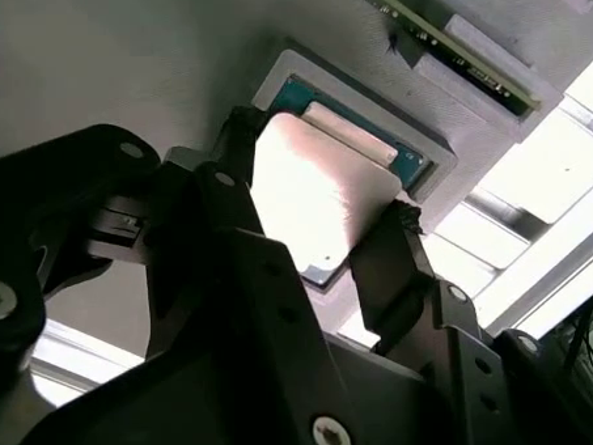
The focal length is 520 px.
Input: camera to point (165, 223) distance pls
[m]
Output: Around 0.105 meters.
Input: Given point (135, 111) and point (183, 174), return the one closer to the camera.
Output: Point (183, 174).
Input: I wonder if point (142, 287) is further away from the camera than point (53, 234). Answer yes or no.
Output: Yes.
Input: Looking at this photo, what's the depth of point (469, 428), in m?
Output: Around 0.076 meters.
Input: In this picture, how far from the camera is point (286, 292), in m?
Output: Around 0.083 meters.
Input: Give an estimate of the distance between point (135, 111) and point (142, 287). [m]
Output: Around 0.067 meters.
